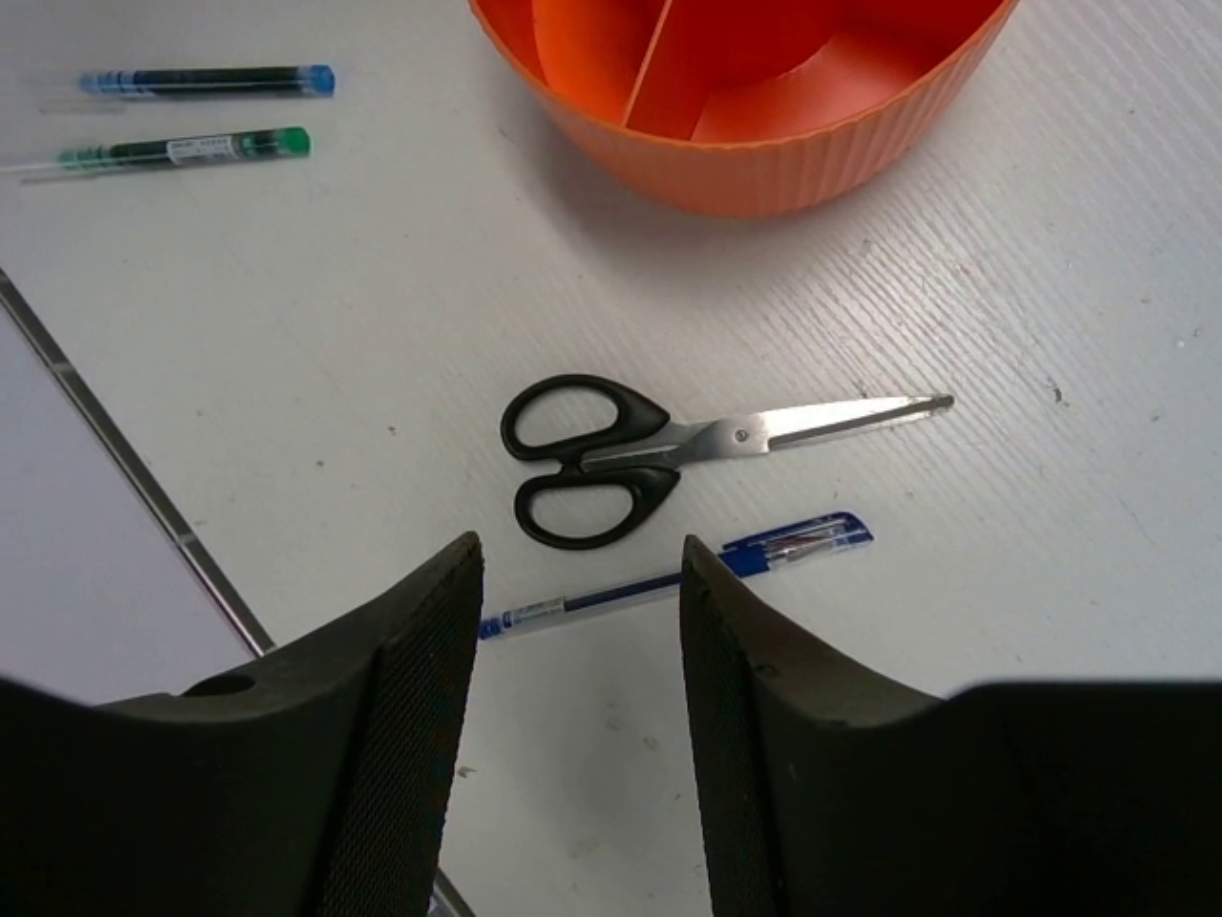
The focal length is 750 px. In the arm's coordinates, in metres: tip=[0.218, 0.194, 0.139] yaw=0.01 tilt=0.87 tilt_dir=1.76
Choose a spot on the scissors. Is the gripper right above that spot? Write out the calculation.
Scissors: pixel (638, 453)
Where the gripper would land: (666, 505)
Gap right in the picture ≈ -0.010 m
Gap up in the picture ≈ 0.019 m
Picture right, in the arm's axes = (cos(yaw), sin(yaw)) = (cos(0.01), sin(0.01)) = (1.000, 0.010)
Picture up, in the arm's axes = (-sin(yaw), cos(yaw)) = (-0.010, 1.000)
Move = gap right * picture right + gap up * picture up = -0.010 * (1.000, 0.010) + 0.019 * (-0.010, 1.000) = (-0.010, 0.019) m
New position = tip + move = (0.218, 0.194) + (-0.010, 0.019) = (0.208, 0.213) m
Distance to move = sqrt((-0.010)^2 + 0.019^2) = 0.021 m
Lined up (within 0.02 m)? 0.021 >= 0.02, so no
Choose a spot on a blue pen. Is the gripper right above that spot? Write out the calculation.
Blue pen: pixel (833, 533)
Where the gripper would land: (666, 505)
Gap right in the picture ≈ 0.059 m
Gap up in the picture ≈ -0.009 m
Picture right, in the arm's axes = (cos(yaw), sin(yaw)) = (cos(0.01), sin(0.01)) = (1.000, 0.010)
Picture up, in the arm's axes = (-sin(yaw), cos(yaw)) = (-0.010, 1.000)
Move = gap right * picture right + gap up * picture up = 0.059 * (1.000, 0.010) + (-0.009) * (-0.010, 1.000) = (0.059, -0.008) m
New position = tip + move = (0.218, 0.194) + (0.059, -0.008) = (0.277, 0.186) m
Distance to move = sqrt(0.059^2 + (-0.008)^2) = 0.060 m
Lined up (within 0.02 m)? 0.060 >= 0.02, so no
